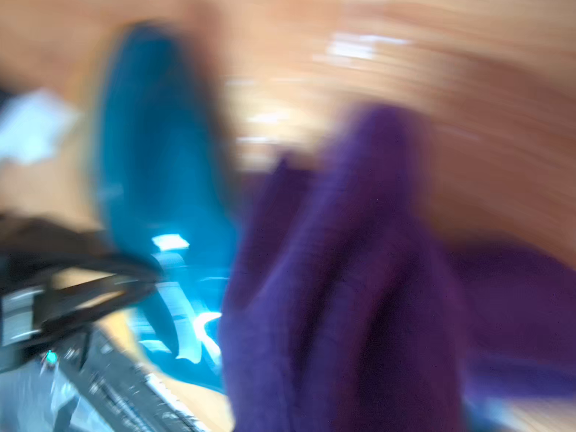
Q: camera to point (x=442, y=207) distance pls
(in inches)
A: Approx. 5.9 in
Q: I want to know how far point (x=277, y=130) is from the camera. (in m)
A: Approx. 0.191 m
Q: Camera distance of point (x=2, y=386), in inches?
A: Approx. 18.8 in
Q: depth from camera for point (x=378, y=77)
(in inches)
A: Approx. 6.2 in
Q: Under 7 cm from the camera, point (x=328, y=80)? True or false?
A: False
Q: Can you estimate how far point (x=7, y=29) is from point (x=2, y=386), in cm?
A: Approx. 56.2 cm
